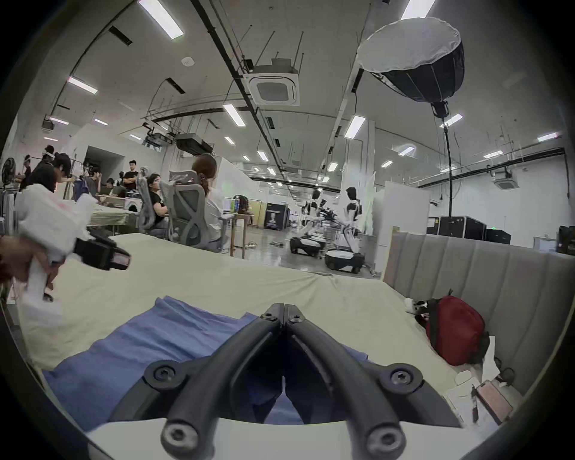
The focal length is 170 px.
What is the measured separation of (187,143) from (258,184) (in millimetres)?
3841

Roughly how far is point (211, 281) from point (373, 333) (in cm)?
65.1

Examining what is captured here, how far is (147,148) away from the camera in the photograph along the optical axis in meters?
4.919

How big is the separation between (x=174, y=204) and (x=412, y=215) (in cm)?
363.8

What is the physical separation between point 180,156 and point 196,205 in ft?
23.679

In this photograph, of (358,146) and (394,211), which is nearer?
(394,211)

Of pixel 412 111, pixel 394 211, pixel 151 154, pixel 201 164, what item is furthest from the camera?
pixel 151 154

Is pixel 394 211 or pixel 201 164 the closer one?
pixel 201 164

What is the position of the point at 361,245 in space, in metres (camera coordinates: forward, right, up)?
(3.583, 1.639, -0.334)

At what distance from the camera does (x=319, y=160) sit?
785.4 cm

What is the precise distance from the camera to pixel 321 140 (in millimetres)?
6808

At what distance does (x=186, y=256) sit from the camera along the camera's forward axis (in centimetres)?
89.0

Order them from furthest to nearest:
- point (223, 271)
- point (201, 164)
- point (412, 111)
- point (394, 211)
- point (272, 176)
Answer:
point (272, 176)
point (412, 111)
point (394, 211)
point (201, 164)
point (223, 271)

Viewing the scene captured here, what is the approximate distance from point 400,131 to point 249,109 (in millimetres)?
5747

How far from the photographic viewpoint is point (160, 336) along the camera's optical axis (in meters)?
0.262

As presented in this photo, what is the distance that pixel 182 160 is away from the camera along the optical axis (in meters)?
6.351

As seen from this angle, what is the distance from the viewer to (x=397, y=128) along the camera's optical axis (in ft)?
16.322

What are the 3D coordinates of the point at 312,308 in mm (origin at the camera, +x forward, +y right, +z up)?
(587, 92, -290)

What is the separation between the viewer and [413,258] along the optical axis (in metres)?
0.735

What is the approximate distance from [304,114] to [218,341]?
23.405 feet

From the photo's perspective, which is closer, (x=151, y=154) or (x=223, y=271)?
(x=223, y=271)

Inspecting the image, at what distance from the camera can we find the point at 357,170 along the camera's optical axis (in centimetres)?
571.4

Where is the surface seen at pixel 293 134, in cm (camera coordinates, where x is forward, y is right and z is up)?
(681.8, 23.8, 422.2)
